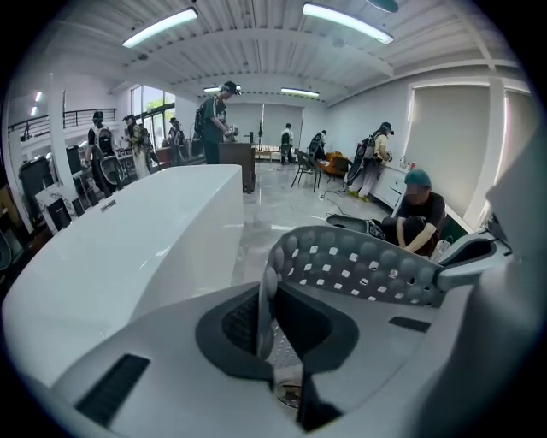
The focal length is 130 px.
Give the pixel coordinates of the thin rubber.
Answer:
(265, 318)

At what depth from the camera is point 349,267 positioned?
0.151 metres

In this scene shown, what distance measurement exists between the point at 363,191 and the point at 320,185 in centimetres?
92.1

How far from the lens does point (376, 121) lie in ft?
6.946

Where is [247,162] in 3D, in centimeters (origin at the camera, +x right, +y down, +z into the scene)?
(-34.7, -79.2, 172.3)

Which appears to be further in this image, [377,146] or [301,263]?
[377,146]

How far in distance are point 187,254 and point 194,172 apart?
798 mm

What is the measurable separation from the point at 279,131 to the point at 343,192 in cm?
378.5

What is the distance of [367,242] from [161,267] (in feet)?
1.121

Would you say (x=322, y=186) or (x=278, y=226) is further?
(x=322, y=186)

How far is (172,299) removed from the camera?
8.10 inches

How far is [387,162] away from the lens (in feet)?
5.479

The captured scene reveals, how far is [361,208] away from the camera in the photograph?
187.2 centimetres

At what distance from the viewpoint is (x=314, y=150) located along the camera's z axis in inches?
155.21

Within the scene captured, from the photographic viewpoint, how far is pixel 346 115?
122.21 inches

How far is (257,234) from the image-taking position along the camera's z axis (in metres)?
1.165

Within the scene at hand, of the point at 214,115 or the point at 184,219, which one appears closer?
the point at 184,219

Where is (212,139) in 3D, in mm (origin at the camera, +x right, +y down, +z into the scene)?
(-834, -1109, 1551)

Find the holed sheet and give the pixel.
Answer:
(364,265)
